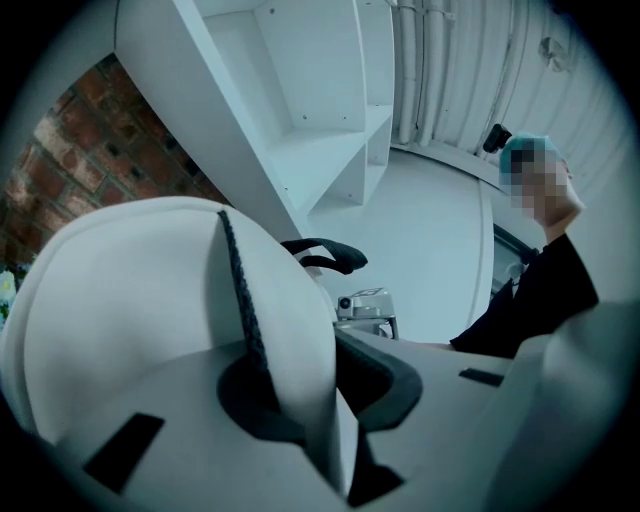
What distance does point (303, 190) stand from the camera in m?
0.259

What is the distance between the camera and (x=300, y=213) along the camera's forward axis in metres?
0.252

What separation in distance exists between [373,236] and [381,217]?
6.26 inches

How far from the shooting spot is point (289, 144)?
34.8cm

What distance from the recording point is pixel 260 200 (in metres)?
0.240

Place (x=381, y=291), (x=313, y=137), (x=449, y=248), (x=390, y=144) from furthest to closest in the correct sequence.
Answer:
(x=390, y=144) → (x=449, y=248) → (x=313, y=137) → (x=381, y=291)

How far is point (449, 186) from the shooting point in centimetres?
93.7

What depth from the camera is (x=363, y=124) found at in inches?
11.82

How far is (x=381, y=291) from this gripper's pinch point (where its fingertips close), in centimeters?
14.2

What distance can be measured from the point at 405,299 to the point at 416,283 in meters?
0.109

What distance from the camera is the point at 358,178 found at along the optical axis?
465 mm

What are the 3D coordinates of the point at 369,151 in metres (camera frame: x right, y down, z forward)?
(0.240, -0.505, 0.629)

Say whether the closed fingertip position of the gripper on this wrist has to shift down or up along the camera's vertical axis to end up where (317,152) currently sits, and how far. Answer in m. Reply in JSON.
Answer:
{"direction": "up", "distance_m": 0.291}

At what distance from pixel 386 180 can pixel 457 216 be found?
0.590 metres

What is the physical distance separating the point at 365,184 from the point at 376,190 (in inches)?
25.79

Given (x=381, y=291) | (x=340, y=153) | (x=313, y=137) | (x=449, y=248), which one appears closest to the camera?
(x=381, y=291)

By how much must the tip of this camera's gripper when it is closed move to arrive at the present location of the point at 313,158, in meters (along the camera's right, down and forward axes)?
(-0.022, -0.268, 0.190)

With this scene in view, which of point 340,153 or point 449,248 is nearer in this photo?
point 340,153

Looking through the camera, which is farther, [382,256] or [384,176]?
[384,176]

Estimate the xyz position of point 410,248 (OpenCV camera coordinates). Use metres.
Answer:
(0.525, -0.040, 0.800)

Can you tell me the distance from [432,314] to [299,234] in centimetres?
78.0

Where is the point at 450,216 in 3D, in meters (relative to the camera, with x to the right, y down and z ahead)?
(0.897, -0.268, 0.832)

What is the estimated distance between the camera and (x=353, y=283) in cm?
78.5

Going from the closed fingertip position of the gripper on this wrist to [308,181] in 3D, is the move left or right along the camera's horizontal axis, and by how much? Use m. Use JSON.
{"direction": "left", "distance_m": 0.029}

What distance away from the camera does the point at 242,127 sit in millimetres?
107

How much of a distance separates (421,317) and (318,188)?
76.8 centimetres

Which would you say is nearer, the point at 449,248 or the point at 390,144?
the point at 449,248
